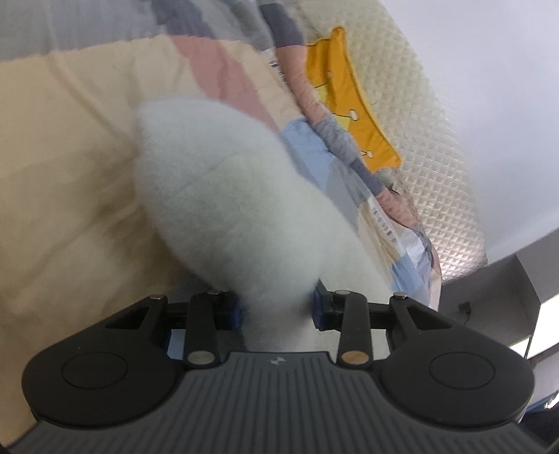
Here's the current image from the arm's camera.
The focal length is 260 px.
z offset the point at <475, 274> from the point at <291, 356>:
130 cm
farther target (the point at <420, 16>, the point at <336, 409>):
the point at <420, 16>
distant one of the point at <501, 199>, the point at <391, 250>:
the point at <501, 199>
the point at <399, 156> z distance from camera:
106 cm
